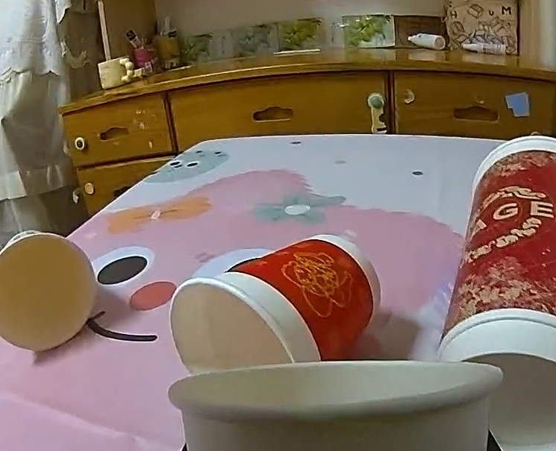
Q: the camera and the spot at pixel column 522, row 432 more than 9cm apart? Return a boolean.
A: true
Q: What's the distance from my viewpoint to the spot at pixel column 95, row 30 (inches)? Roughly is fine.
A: About 51in from the camera.
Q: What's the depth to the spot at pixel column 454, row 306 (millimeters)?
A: Somewhere near 167mm.
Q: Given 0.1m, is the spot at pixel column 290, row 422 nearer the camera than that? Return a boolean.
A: true
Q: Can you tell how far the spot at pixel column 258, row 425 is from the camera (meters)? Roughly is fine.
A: Approximately 0.07m.
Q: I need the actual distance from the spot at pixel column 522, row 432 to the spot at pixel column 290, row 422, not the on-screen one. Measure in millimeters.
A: The distance is about 122mm.
